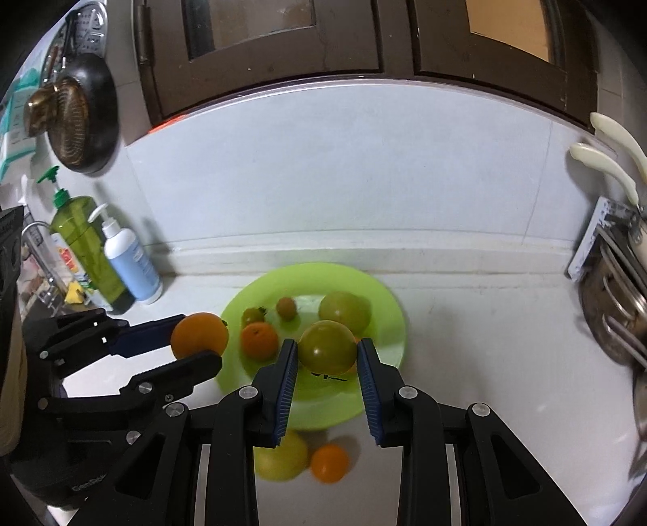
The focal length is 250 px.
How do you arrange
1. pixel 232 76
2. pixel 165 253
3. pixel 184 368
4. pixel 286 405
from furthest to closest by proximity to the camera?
1. pixel 165 253
2. pixel 232 76
3. pixel 184 368
4. pixel 286 405

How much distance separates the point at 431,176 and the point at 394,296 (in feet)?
0.514

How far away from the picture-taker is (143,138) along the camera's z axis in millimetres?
237

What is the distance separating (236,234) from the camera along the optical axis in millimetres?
344

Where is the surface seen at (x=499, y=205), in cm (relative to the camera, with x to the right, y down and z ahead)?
(22.7, -9.5, 26.1)

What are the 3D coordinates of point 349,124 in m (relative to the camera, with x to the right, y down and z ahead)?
(0.023, -0.162, 0.226)

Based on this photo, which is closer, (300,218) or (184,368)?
(184,368)

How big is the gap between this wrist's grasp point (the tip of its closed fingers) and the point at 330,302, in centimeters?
12.4

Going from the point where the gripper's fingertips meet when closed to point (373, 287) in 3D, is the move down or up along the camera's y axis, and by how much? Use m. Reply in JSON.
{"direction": "up", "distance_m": 0.026}

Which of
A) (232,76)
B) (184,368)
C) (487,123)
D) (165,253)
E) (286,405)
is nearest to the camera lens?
(286,405)

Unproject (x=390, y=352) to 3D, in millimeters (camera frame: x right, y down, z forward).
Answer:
(63, 74, 237)

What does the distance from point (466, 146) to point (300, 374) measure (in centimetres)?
30.8

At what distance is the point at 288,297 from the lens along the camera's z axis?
292 millimetres

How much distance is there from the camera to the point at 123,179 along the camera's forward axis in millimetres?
279

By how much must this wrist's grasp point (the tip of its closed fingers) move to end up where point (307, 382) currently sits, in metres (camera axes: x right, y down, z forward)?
(-0.020, 0.067, 0.105)

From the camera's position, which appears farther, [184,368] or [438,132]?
[438,132]

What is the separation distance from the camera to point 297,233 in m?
0.333

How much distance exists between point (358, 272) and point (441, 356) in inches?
5.79

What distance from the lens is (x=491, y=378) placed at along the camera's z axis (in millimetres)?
211

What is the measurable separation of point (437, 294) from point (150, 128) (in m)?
0.511

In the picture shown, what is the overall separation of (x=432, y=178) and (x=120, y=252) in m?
0.432

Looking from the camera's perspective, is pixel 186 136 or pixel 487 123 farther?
pixel 186 136

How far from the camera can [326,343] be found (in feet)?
0.365

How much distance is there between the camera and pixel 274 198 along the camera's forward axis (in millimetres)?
298

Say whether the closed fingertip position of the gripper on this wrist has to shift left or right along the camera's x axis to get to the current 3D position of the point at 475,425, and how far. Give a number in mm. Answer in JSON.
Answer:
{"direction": "right", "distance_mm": 44}

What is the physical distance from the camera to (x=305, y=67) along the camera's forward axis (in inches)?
9.03

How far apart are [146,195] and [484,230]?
1.659ft
